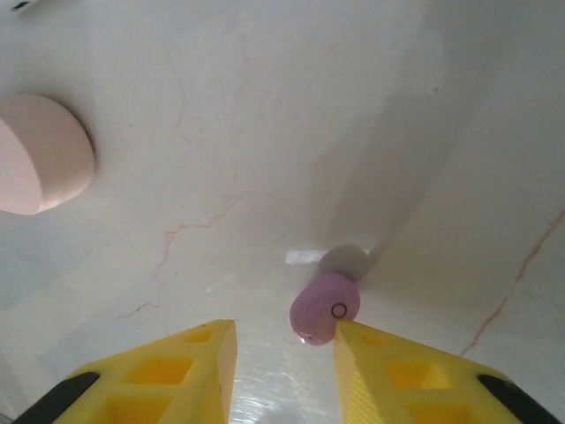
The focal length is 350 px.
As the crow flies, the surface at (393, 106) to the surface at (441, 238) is 34 millimetres.
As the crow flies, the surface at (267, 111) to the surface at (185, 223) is 54 millimetres.
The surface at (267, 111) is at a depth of 89 millimetres.
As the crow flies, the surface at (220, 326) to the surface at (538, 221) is 75 millimetres.
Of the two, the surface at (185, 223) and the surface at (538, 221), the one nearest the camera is the surface at (538, 221).
